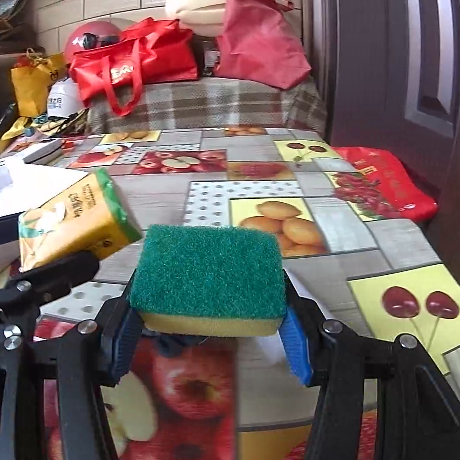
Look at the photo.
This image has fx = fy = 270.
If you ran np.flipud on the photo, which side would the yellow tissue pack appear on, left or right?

left

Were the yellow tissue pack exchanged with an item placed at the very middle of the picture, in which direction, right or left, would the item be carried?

left

